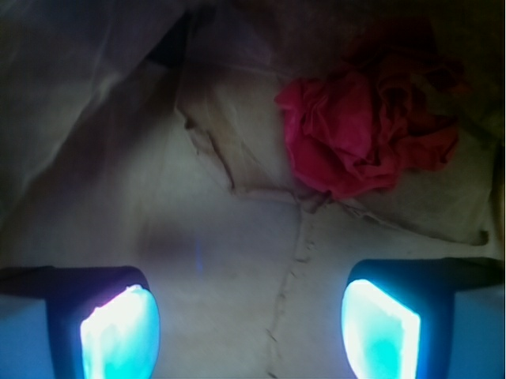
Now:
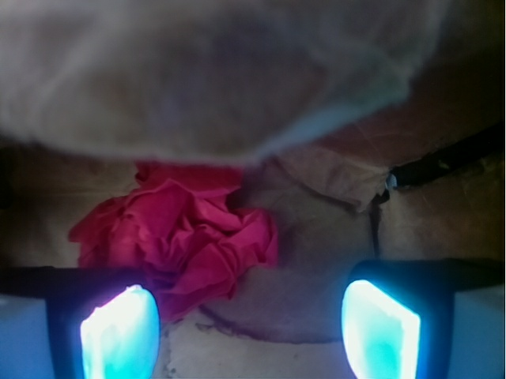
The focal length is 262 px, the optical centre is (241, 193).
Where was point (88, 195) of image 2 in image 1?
[260, 71]
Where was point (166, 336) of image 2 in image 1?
[312, 214]
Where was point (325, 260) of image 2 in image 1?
[457, 179]
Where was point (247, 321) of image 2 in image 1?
[390, 214]
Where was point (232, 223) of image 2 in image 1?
[426, 124]
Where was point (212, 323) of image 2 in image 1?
[365, 209]
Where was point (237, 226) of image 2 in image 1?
[431, 127]
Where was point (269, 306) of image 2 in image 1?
[409, 205]
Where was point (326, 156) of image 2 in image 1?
[493, 89]
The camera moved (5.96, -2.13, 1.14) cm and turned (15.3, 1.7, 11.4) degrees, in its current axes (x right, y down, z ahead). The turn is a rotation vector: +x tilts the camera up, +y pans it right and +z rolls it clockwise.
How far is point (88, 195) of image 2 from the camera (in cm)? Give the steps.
In image 1: (260, 71)
Lens distortion: small
Without the rotation = (260, 71) rotated by (-15.3, -1.7, -11.4) degrees = (235, 148)
Disparity in x = 235 - 88 = 147 px
Pixels from centre = 235 - 241 = -6 px
Depth = (focal length · move right - pixels from centre · move ahead) / disparity = (262 · 5.96 - (-6) · 1.14) / 147 = (1561.52 - (-6.84)) / 147 = 1568.36 / 147 = 10.7 cm
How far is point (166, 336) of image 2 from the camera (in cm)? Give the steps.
In image 1: (312, 214)
Lens distortion: too large to triangulate
Depth by eye ≈ 9.7 cm
